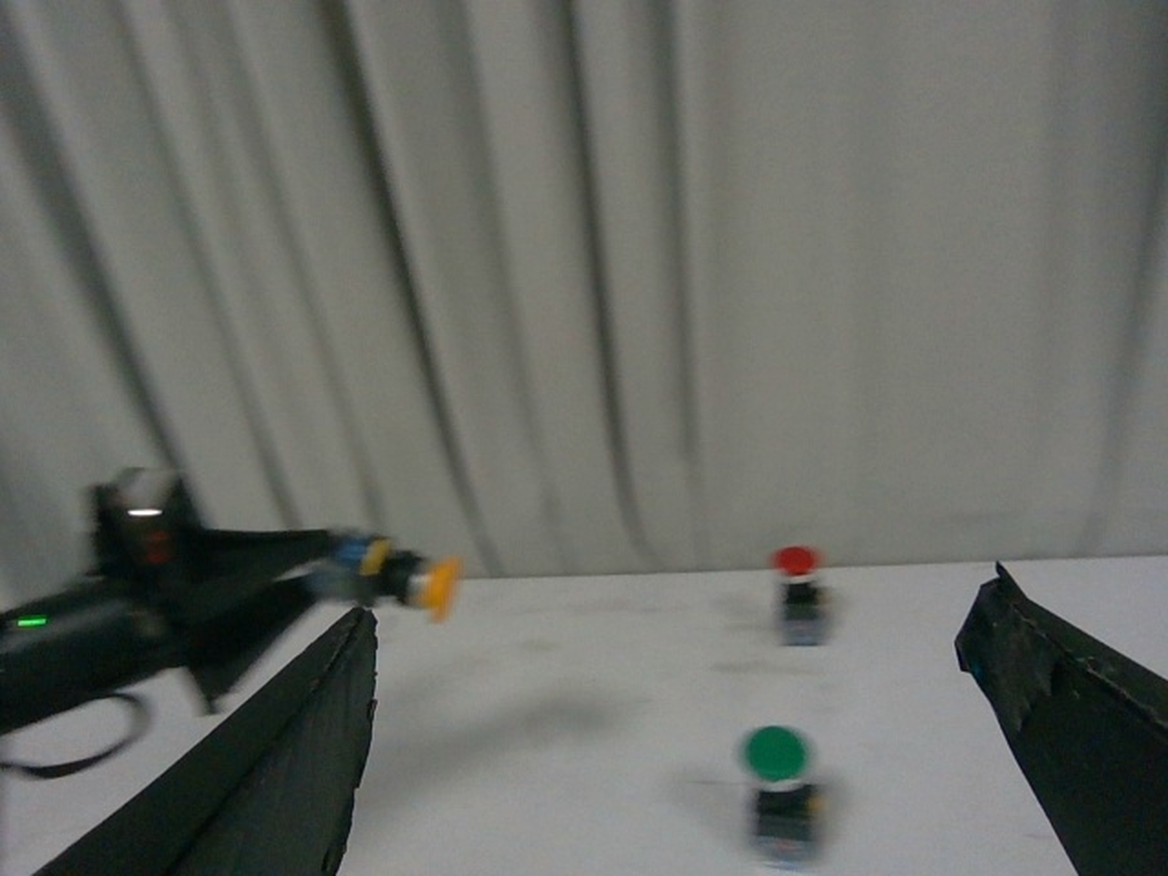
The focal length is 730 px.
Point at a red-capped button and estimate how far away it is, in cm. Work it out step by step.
Position in the image: (796, 561)
Endpoints: (772, 561), (818, 561)
Span in the image = 818 - 772 = 46 px
True span ≈ 3.7 cm
Depth = focal length * true span / span in the image = 730 * 3.7 / 46 = 58.7 cm
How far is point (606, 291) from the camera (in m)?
0.602
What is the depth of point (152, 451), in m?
0.791
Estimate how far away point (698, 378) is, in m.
0.615
